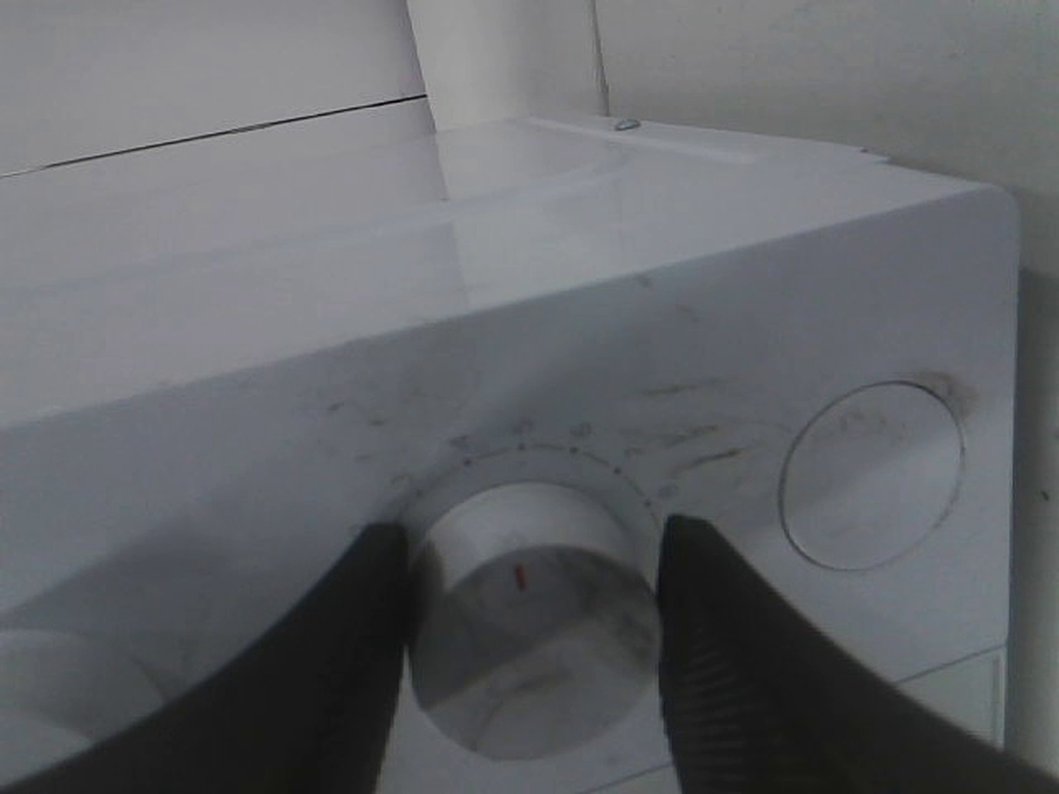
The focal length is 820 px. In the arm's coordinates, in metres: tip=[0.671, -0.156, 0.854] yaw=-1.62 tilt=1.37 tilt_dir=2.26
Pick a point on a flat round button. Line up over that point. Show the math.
Flat round button: at (869, 477)
Spot straight below the gripper: (530, 578)
Error right in the picture: about -0.005 m (measured in the arm's xy plane; from this camera angle, the point appears right of the landing spot)
Error up in the picture: about -0.016 m (measured in the arm's xy plane; from this camera angle, the point appears above the landing spot)
Picture right, in the arm's axes = (cos(yaw), sin(yaw)) = (cos(-1.62), sin(-1.62)) = (-0.049, -0.999)
Picture up, in the arm's axes = (-sin(yaw), cos(yaw)) = (0.999, -0.049)
Move = error right * picture right + error up * picture up = -0.005 * (-0.049, -0.999) + (-0.016) * (0.999, -0.049) = (-0.016, 0.006) m
Goal = tip + move = (0.671, -0.156) + (-0.016, 0.006) = (0.655, -0.150) m
Length of the move = sqrt((-0.016)^2 + 0.006^2) = 0.017 m
Already lined up (within 0.02 m)? 0.017 < 0.02, so yes
